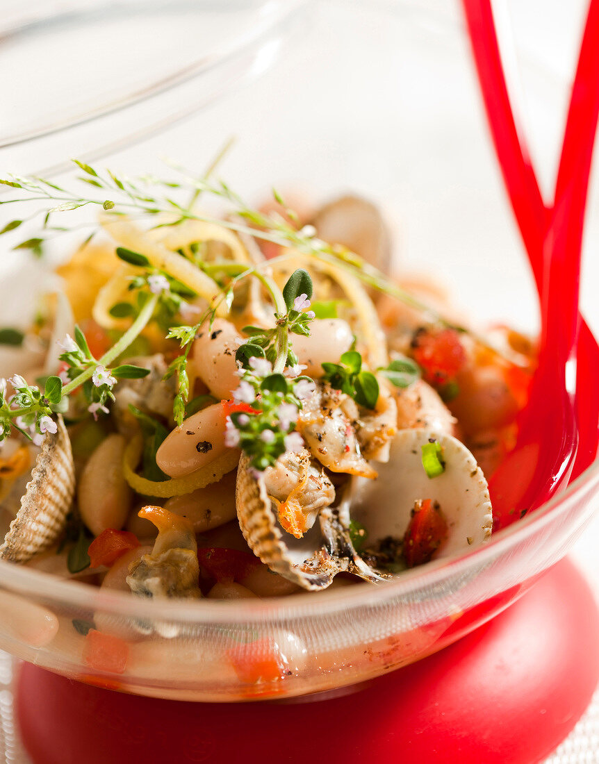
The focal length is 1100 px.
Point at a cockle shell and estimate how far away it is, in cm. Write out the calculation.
Location: (371, 512)
Edge pixels: (250, 544), (486, 482)
Apparent span = sqrt((486 - 250)**2 + (544 - 482)**2) = 244 px
True span ~ 4.1 cm
Depth = focal length * true span / apparent span = 1100 * 4.1 / 244 = 18.5 cm
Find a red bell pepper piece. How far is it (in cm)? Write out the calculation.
Location: (423, 533)
Edge pixels: (413, 567), (431, 499)
Apparent span = sqrt((431 - 413)**2 + (567 - 499)**2) = 70 px
True span ~ 1.2 cm
Depth = focal length * true span / apparent span = 1100 * 1.2 / 70 = 18.9 cm
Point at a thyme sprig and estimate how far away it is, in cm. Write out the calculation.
Location: (269, 383)
Edge pixels: (253, 467), (299, 269)
Apparent span = sqrt((299 - 253)**2 + (467 - 269)**2) = 203 px
True span ~ 2.9 cm
Depth = focal length * true span / apparent span = 1100 * 2.9 / 203 = 15.7 cm
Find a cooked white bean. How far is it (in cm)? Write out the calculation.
Location: (105, 487)
Edge pixels: (99, 535), (110, 435)
Apparent span = sqrt((110 - 99)**2 + (535 - 435)**2) = 101 px
True span ~ 1.8 cm
Depth = focal length * true span / apparent span = 1100 * 1.8 / 101 = 19.6 cm
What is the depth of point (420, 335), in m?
0.239
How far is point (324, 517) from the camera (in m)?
0.185
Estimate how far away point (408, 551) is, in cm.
19.1
